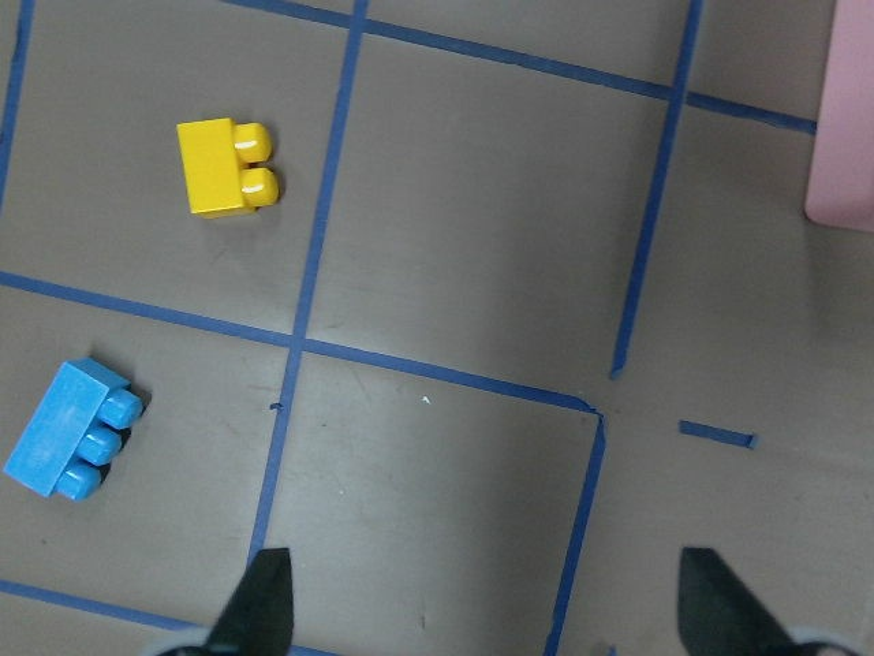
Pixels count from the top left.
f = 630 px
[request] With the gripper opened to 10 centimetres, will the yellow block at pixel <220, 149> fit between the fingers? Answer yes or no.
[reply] yes
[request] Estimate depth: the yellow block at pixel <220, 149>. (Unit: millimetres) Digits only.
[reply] 440
